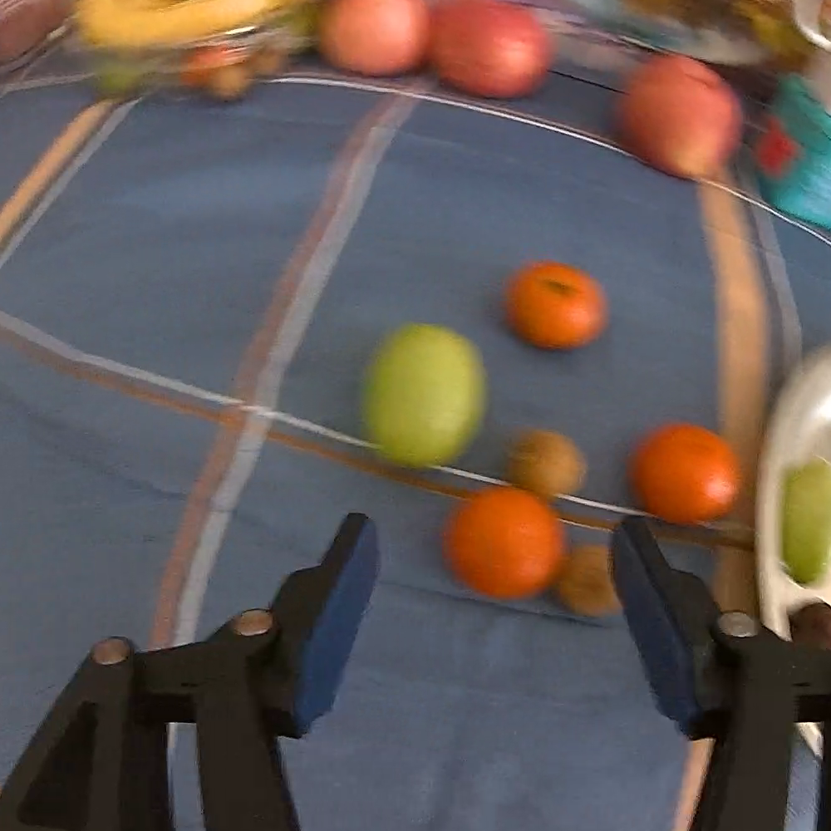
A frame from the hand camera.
From the camera's view, the orange at (505,540) is on which side of the dark wrinkled fruit at (819,626): left or right?

Left

Moving the dark wrinkled fruit at (819,626) away from the photo's centre by pulling: which side is the puller on, left or right?

Right

